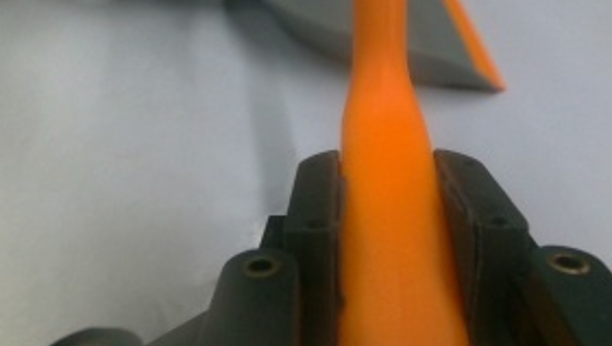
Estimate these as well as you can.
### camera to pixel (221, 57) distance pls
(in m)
roughly 0.260 meters

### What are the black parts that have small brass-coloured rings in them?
The gripper's jaws

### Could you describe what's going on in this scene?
A black gripper is reaching in from the bottom, with its jaws on either side of a bright orange handle. Behind it, a blurry grey object with an orange edge sits at the top of the view. The background is a plain, pale surface with soft shadows on it.

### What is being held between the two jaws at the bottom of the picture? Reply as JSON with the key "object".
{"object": "smooth orange handle"}

